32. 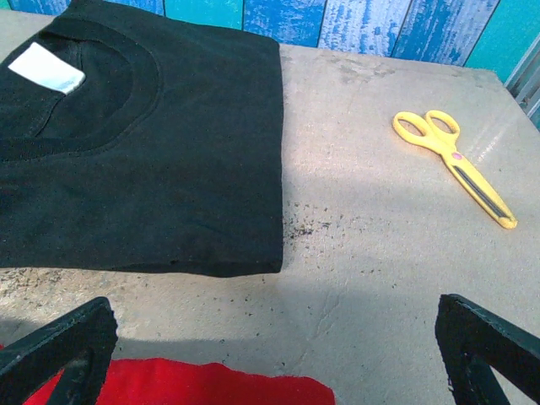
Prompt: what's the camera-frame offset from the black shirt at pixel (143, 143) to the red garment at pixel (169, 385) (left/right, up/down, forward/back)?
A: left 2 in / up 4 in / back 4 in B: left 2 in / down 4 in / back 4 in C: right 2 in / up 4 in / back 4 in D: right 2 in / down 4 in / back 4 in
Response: D

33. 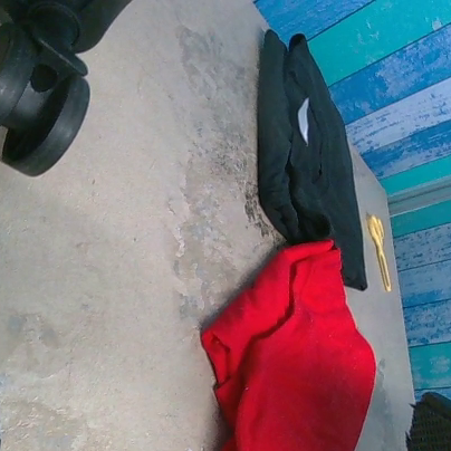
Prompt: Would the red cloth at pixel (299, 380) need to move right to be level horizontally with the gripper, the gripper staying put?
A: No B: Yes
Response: A

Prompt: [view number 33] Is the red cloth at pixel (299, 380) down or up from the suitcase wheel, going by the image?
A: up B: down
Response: B

